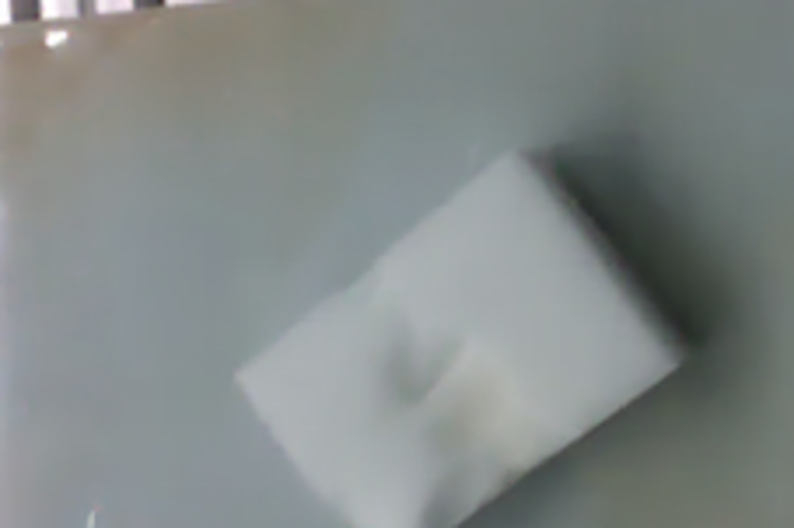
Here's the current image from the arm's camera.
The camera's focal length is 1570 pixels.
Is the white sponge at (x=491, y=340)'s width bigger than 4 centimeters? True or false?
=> True
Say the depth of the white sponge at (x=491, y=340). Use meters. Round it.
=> I'd say 0.40 meters.
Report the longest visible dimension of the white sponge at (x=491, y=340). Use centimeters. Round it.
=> About 10 centimeters, I think.
